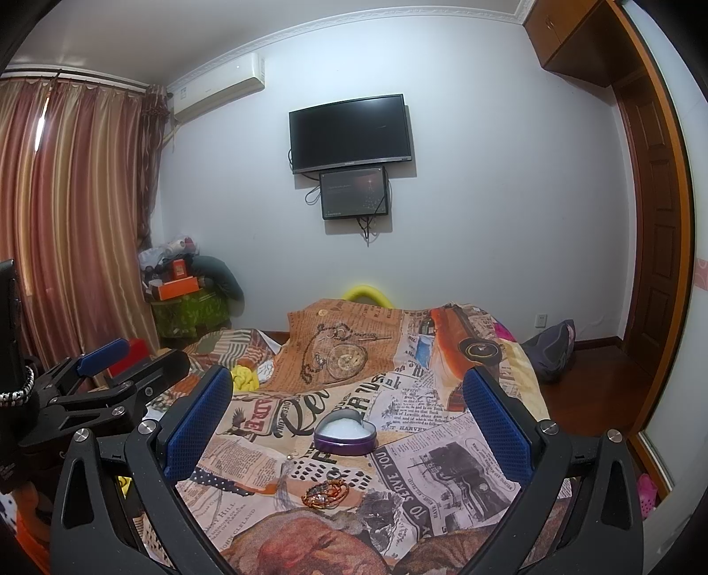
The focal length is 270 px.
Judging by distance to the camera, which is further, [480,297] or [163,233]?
[163,233]

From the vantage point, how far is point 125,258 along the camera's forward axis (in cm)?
149.3

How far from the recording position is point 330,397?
23.02 inches

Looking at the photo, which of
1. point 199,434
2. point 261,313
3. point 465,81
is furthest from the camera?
point 261,313

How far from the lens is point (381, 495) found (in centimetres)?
28.3

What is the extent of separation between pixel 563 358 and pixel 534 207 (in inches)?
36.45

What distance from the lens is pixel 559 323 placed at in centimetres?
133.6

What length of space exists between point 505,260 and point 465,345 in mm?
958

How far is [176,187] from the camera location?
6.132ft

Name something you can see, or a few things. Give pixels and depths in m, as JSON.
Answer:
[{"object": "dark bag", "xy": [551, 349], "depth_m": 1.229}]

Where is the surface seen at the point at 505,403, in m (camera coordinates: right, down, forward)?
(0.060, 0.042, 0.083)

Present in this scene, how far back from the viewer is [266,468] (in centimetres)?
35.2

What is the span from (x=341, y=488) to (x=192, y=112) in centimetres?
253.2

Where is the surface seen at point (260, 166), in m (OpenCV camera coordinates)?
(-0.580, -0.859, 1.677)

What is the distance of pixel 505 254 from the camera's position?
4.792 feet

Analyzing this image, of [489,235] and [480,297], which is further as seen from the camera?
[480,297]

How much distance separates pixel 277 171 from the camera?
1.661 metres

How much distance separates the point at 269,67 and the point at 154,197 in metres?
1.444
